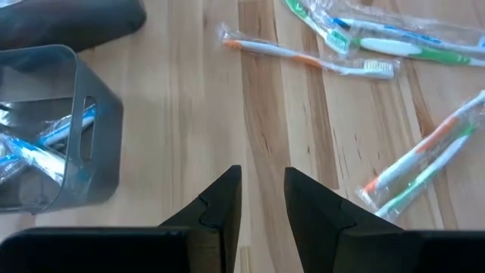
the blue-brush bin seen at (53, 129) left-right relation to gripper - left
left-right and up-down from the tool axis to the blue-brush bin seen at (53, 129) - left by 21.7 centimeters; down by 2.4 centimeters
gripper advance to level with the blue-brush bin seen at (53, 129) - 15.3 centimeters
